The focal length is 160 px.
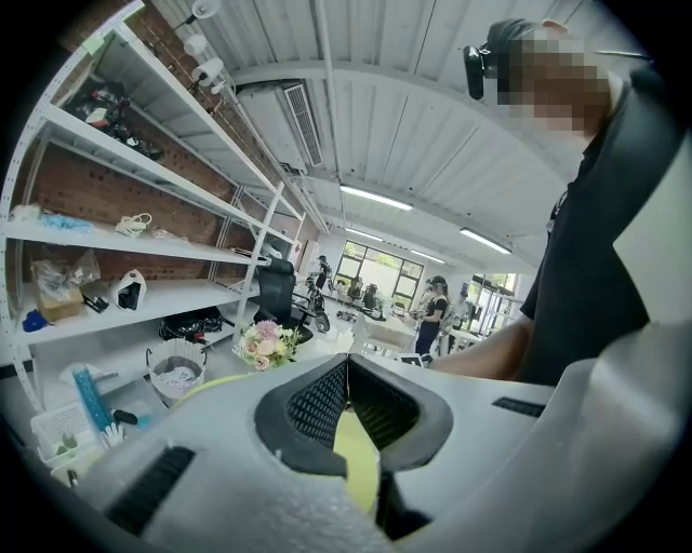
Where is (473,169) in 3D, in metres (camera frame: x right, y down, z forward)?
(1.582, -1.325, 1.541)

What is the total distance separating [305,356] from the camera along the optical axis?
2150 millimetres

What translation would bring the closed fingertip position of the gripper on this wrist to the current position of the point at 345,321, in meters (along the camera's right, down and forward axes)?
(-0.053, 1.248, 4.267)

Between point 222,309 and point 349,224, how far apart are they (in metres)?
3.888

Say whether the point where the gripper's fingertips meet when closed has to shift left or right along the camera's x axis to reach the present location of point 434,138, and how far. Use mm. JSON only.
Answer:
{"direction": "right", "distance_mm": 967}

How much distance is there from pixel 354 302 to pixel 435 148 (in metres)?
4.331

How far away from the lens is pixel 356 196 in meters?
3.483

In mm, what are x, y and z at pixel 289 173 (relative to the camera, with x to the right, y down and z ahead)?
(-1071, -1871, 2658)

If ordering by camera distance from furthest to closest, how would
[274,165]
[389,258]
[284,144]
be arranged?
[389,258]
[274,165]
[284,144]

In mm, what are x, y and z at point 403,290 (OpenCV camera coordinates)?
(1744, 493, 4858)

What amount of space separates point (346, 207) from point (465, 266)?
4072 mm

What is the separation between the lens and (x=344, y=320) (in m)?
4.399

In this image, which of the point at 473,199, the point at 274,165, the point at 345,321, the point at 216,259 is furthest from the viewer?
the point at 345,321

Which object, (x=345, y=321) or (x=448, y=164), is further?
(x=345, y=321)

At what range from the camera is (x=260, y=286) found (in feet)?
5.442

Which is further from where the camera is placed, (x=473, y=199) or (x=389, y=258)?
(x=389, y=258)

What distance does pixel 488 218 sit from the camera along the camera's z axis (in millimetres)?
2313

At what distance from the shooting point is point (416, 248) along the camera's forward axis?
4655mm

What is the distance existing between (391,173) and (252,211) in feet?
7.487

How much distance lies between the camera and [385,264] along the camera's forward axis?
4884mm

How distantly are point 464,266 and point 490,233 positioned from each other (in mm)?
2157

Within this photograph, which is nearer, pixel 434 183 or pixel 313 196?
pixel 434 183

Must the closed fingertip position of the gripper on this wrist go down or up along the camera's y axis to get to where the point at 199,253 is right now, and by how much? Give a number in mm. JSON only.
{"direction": "up", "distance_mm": 210}

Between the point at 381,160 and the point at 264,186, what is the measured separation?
1.652 m

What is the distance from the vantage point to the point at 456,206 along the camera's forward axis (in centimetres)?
246.1

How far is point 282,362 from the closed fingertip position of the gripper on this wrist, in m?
0.397

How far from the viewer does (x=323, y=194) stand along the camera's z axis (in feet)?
12.845
